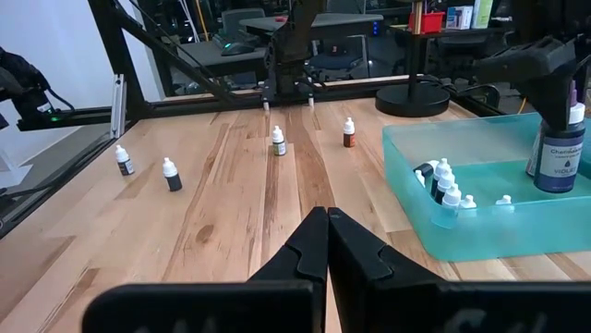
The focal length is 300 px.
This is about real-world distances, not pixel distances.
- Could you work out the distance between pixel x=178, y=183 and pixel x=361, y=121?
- around 361 millimeters
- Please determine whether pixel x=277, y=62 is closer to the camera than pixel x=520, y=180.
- nope
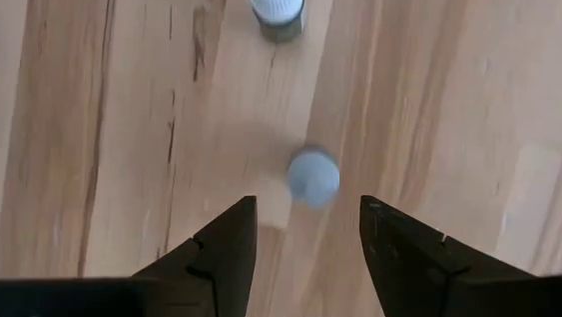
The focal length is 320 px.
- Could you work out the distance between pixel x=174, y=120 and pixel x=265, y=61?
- around 48 millimeters
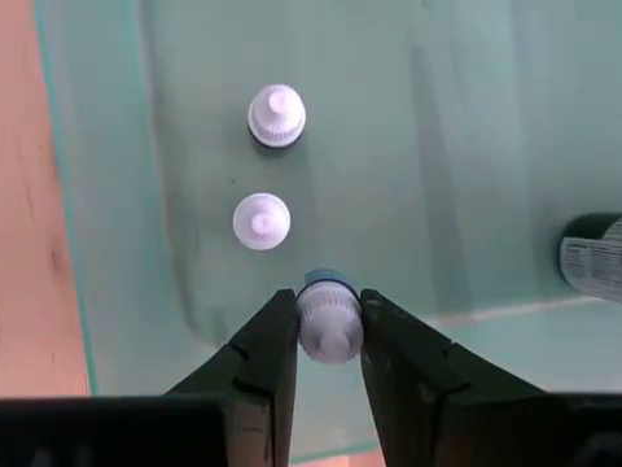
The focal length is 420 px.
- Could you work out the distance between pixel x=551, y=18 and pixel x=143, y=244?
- around 186 millimeters
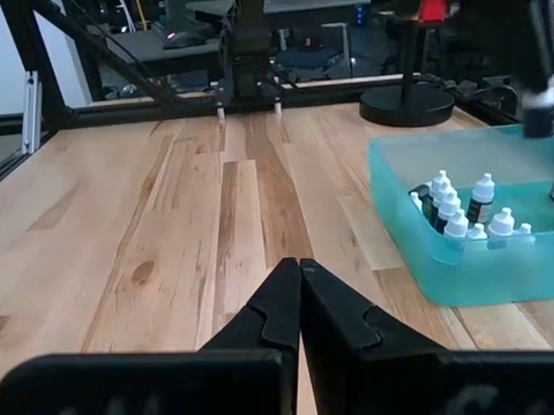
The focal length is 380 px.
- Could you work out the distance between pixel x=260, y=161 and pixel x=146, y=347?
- around 312 millimeters
